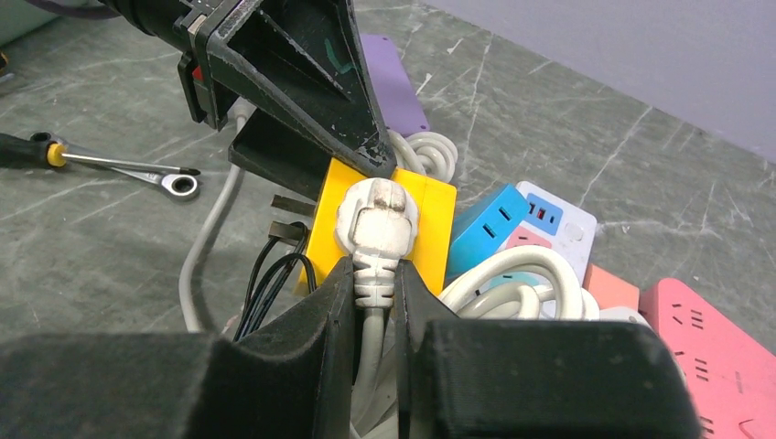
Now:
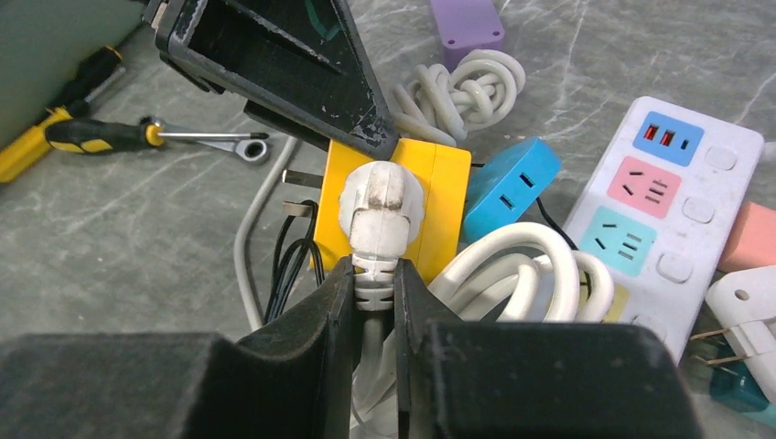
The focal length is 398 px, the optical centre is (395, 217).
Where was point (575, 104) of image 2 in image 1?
[473, 180]
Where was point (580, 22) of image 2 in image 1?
[474, 117]
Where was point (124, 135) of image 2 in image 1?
[15, 150]
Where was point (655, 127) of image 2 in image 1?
[533, 205]
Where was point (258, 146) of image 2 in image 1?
[187, 182]
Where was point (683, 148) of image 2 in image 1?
[551, 222]
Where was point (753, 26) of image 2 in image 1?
[582, 142]
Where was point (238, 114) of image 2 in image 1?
[161, 146]
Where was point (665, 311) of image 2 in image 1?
hidden
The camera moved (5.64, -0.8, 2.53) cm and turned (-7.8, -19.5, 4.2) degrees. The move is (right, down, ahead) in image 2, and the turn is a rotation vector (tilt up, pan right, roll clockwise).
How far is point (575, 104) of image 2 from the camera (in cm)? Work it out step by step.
Match in image 1: (473, 180)
Lens distortion: small
Corrected for the turn = (473, 180) rotated by (7.8, 19.5, -4.2) degrees = (629, 102)
Shift in x = 629 - 575 = 54 px
Pixels from centre = 629 - 395 = 234 px
Depth = (focal length * move right - pixels from centre * move ahead) / shift = (398 * 5.64 - 234 * 2.53) / 54 = (2244.72 - 592.02) / 54 = 1652.7 / 54 = 30.6 cm
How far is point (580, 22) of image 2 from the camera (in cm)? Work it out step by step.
Match in image 1: (474, 117)
Lens distortion: small
Corrected for the turn = (474, 117) rotated by (7.8, 19.5, -4.2) degrees = (628, 25)
Shift in x = 628 - 580 = 48 px
Pixels from centre = 628 - 395 = 233 px
Depth = (focal length * move right - pixels from centre * move ahead) / shift = (398 * 5.64 - 233 * 2.53) / 48 = (2244.72 - 589.49) / 48 = 1655.23 / 48 = 34.5 cm
